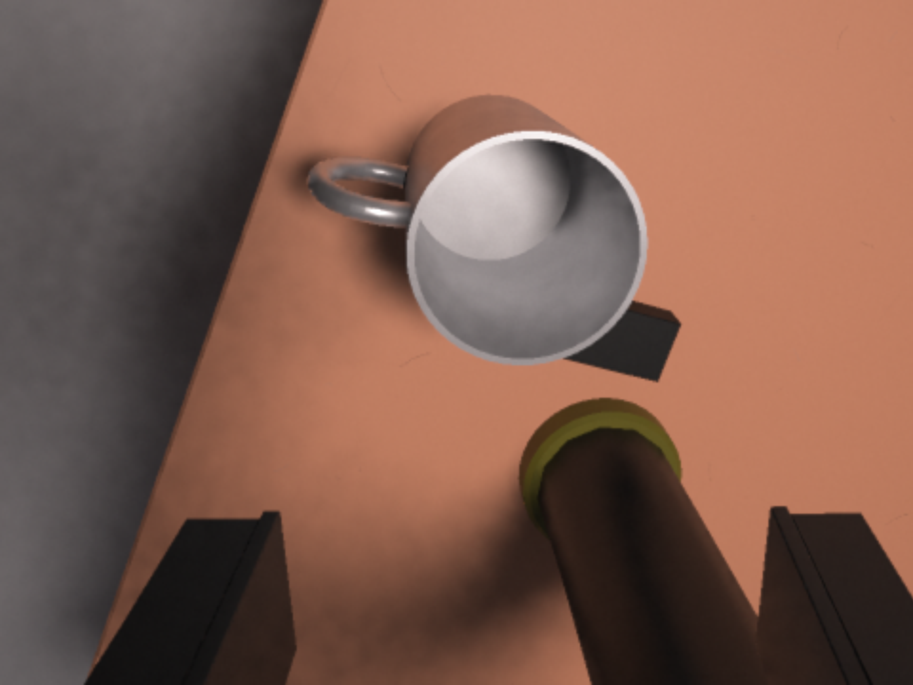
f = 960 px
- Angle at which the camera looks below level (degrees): 67°
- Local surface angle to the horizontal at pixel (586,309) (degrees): 88°
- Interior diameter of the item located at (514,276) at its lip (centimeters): 9 centimetres
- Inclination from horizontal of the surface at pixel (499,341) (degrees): 88°
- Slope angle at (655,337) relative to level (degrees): 0°
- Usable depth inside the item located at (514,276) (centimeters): 11 centimetres
